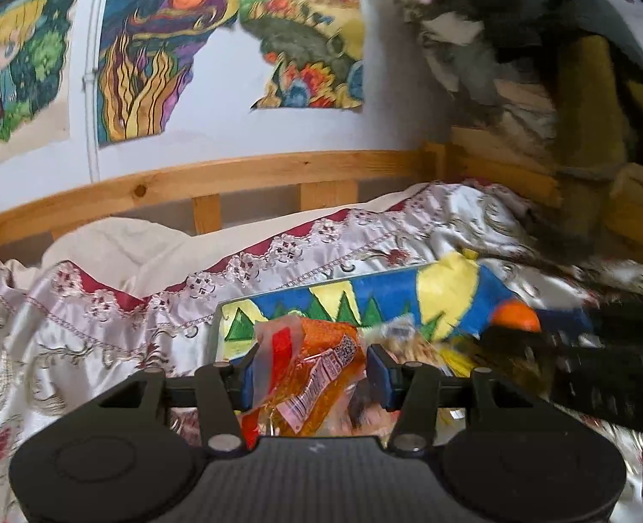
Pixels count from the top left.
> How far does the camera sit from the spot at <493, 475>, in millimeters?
43
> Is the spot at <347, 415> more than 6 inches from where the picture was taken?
Yes
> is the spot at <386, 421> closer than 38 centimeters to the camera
Yes
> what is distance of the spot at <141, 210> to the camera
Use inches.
17.6
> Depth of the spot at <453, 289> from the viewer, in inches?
15.8
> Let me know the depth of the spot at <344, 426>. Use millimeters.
230
